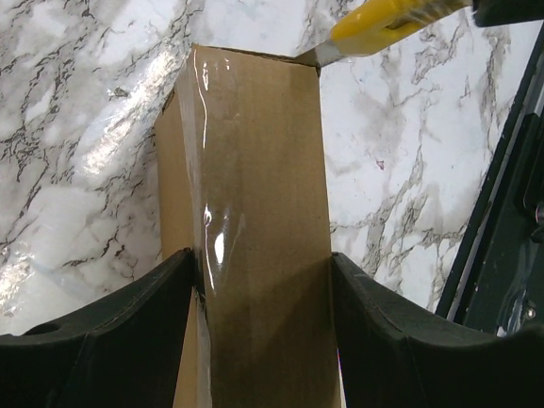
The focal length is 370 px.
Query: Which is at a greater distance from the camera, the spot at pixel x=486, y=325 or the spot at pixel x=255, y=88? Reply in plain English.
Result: I think the spot at pixel x=486, y=325.
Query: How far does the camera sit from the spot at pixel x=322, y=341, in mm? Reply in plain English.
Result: 128 mm.
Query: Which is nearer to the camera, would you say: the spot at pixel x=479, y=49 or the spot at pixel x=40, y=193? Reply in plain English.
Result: It's the spot at pixel x=40, y=193.
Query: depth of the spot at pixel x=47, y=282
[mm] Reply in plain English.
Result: Roughly 176 mm from the viewpoint.
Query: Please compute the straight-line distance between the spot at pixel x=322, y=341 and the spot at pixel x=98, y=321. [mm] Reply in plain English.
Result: ~77 mm
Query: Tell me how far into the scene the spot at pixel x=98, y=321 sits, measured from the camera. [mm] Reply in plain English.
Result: Its depth is about 80 mm.
